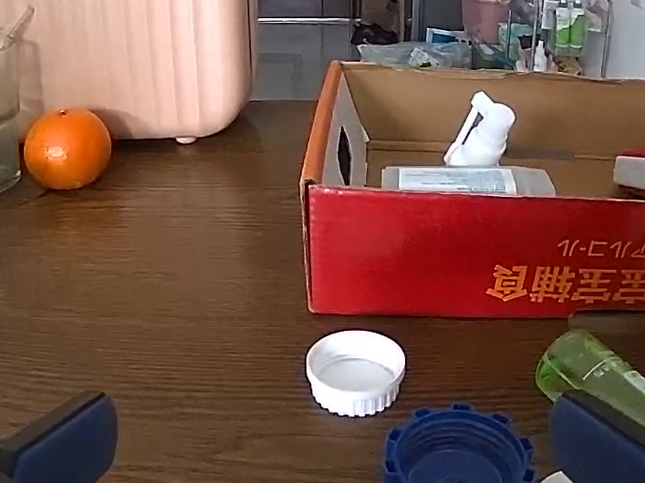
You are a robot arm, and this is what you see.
Prompt: To tow the white bottle at (480,136) toward the nearer side edge of the picture, do you pull it right?
Response: yes

Prompt: After mirroring the image horizontally, which of the two has the smaller x coordinate, the white cap at (354,370) or the white bottle at (480,136)?
Response: the white bottle

Prompt: If the white cap at (354,370) is towed to the right on screen, is it being pulled toward the blue cap at (452,467)?
Response: yes

Prompt: If you index the photo as a matrix with rows counted from the top, does the white cap at (354,370) sit in an earlier row than the white bottle at (480,136)?
Response: no

